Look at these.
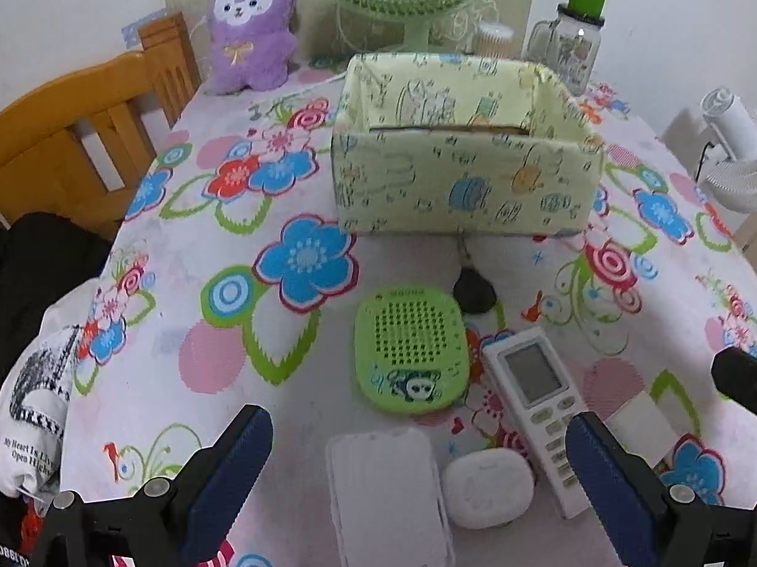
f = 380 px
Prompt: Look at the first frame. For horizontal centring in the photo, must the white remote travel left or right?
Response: Left

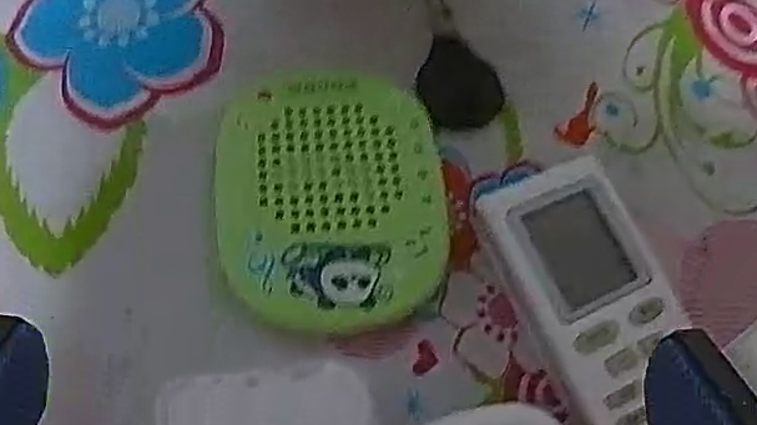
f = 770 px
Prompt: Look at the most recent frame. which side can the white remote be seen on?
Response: Right

